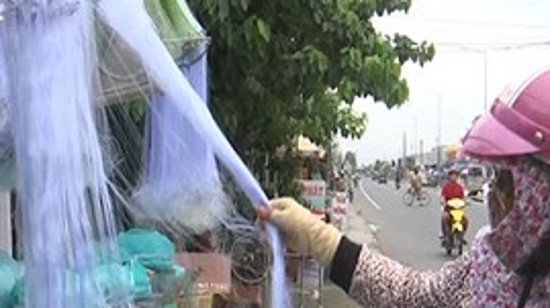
Q1. Tell me the distance from the viewpoint to the glove at pixel <303, 229>. (Unit: feet)
A1. 7.7

